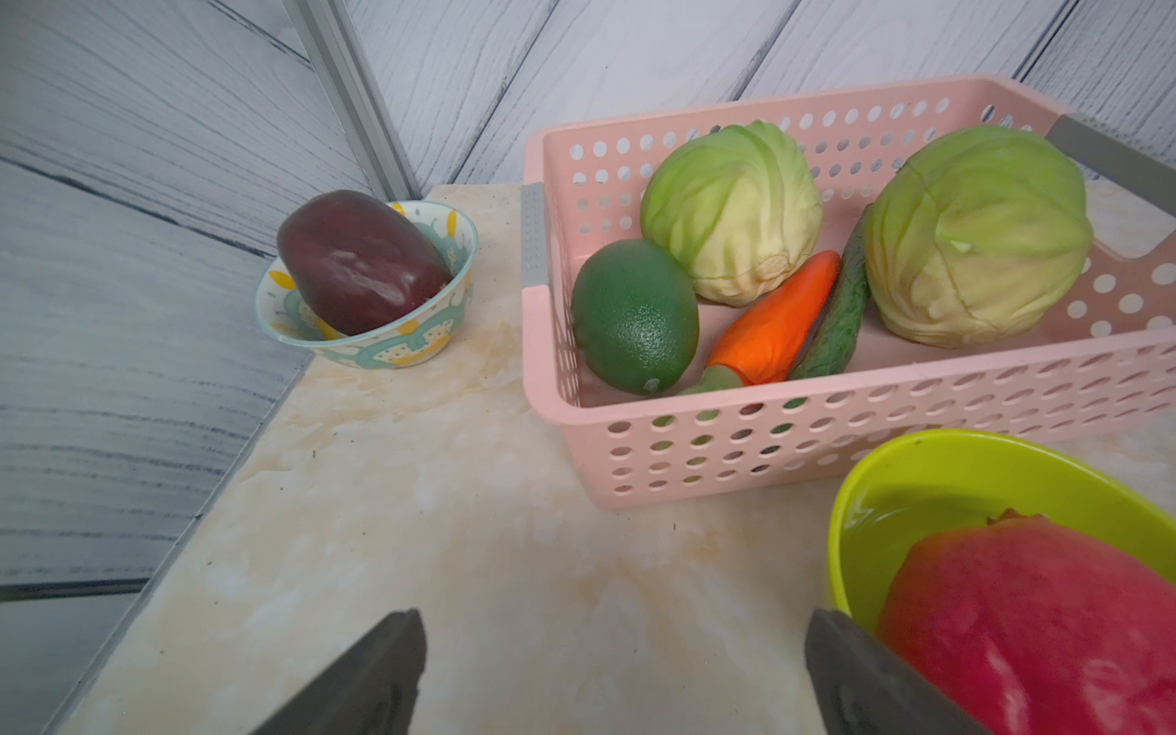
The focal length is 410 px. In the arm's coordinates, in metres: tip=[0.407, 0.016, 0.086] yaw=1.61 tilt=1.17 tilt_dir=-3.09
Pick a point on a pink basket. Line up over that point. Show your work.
Pink basket: at (1084, 376)
Spot straight below the gripper: (609, 667)
Offset right in the image ≈ 0.159 m
Offset up in the image ≈ 0.064 m
Image right, in the arm's axes = (cos(yaw), sin(yaw)) = (cos(1.61), sin(1.61)) = (-0.039, 0.999)
Image up, in the arm's axes = (-sin(yaw), cos(yaw)) = (-0.999, -0.039)
Move = offset right * image right + offset up * image up = 0.159 * (-0.039, 0.999) + 0.064 * (-0.999, -0.039) = (-0.070, 0.156) m
New position = tip + move = (0.407, 0.016) + (-0.070, 0.156) = (0.337, 0.172) m
Length of the move = sqrt((-0.070)^2 + 0.156^2) = 0.171 m
Lined up already (within 0.02 m)? 0.171 >= 0.02, so no
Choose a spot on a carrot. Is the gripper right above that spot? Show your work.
Carrot: at (753, 356)
Spot straight below the gripper: (609, 667)
Offset right in the image ≈ 0.072 m
Offset up in the image ≈ 0.111 m
Image right, in the arm's axes = (cos(yaw), sin(yaw)) = (cos(1.61), sin(1.61)) = (-0.039, 0.999)
Image up, in the arm's axes = (-sin(yaw), cos(yaw)) = (-0.999, -0.039)
Move = offset right * image right + offset up * image up = 0.072 * (-0.039, 0.999) + 0.111 * (-0.999, -0.039) = (-0.114, 0.068) m
New position = tip + move = (0.407, 0.016) + (-0.114, 0.068) = (0.293, 0.084) m
Length of the move = sqrt((-0.114)^2 + 0.068^2) = 0.133 m
Lined up (within 0.02 m)? 0.133 >= 0.02, so no
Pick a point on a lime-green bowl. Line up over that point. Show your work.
Lime-green bowl: at (937, 481)
Spot straight below the gripper: (609, 667)
Offset right in the image ≈ 0.122 m
Offset up in the image ≈ 0.048 m
Image right, in the arm's axes = (cos(yaw), sin(yaw)) = (cos(1.61), sin(1.61)) = (-0.039, 0.999)
Image up, in the arm's axes = (-sin(yaw), cos(yaw)) = (-0.999, -0.039)
Move = offset right * image right + offset up * image up = 0.122 * (-0.039, 0.999) + 0.048 * (-0.999, -0.039) = (-0.053, 0.120) m
New position = tip + move = (0.407, 0.016) + (-0.053, 0.120) = (0.354, 0.136) m
Length of the move = sqrt((-0.053)^2 + 0.120^2) = 0.131 m
Lined up already (within 0.02 m)? 0.131 >= 0.02, so no
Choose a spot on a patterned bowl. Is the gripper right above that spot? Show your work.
Patterned bowl: at (402, 343)
Spot straight below the gripper: (609, 667)
Offset right in the image ≈ -0.100 m
Offset up in the image ≈ 0.125 m
Image right, in the arm's axes = (cos(yaw), sin(yaw)) = (cos(1.61), sin(1.61)) = (-0.039, 0.999)
Image up, in the arm's axes = (-sin(yaw), cos(yaw)) = (-0.999, -0.039)
Move = offset right * image right + offset up * image up = -0.100 * (-0.039, 0.999) + 0.125 * (-0.999, -0.039) = (-0.121, -0.105) m
New position = tip + move = (0.407, 0.016) + (-0.121, -0.105) = (0.286, -0.089) m
Length of the move = sqrt((-0.121)^2 + (-0.105)^2) = 0.160 m
Lined up (within 0.02 m)? 0.160 >= 0.02, so no
